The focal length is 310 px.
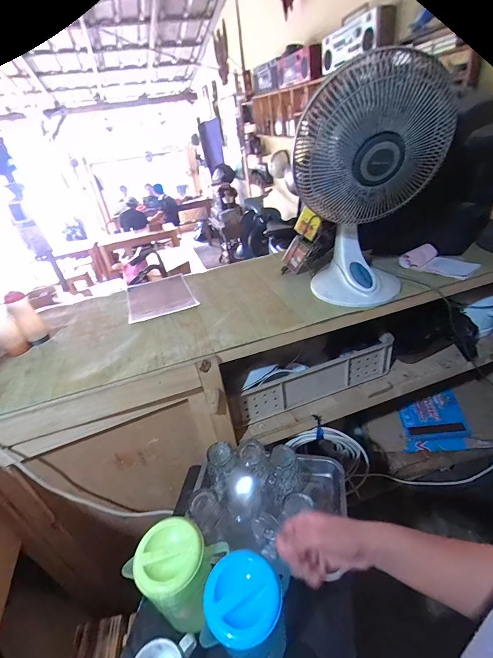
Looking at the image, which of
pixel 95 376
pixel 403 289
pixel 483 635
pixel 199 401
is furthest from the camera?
pixel 403 289

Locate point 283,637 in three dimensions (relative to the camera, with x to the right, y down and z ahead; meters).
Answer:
(0.063, 0.525, 0.536)

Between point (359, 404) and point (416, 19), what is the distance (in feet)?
5.794

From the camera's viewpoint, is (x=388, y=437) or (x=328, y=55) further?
(x=328, y=55)

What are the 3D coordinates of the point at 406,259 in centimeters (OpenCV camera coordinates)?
(53.7, -23.1, 105.3)

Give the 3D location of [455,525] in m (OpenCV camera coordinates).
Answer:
(0.879, 0.826, 1.326)

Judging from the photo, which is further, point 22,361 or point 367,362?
point 367,362

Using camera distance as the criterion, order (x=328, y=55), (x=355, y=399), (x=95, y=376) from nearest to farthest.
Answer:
(x=95, y=376) < (x=355, y=399) < (x=328, y=55)

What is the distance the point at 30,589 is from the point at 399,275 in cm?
140.1

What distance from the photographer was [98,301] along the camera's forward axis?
113.3 cm

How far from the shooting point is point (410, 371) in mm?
1133

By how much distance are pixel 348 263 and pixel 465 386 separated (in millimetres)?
918

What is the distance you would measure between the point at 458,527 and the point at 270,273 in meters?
1.326

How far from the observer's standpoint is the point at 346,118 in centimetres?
66.7

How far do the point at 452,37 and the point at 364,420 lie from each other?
5.212 ft

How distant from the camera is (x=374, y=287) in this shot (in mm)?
901

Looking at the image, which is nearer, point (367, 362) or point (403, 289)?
point (403, 289)

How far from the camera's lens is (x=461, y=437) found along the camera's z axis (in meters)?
1.409

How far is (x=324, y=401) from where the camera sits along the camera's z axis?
1.031 meters

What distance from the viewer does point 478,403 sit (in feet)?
4.585

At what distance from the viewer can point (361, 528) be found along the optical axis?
38.7cm

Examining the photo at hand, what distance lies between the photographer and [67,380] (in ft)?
2.471

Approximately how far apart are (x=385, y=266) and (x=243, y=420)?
2.251 feet
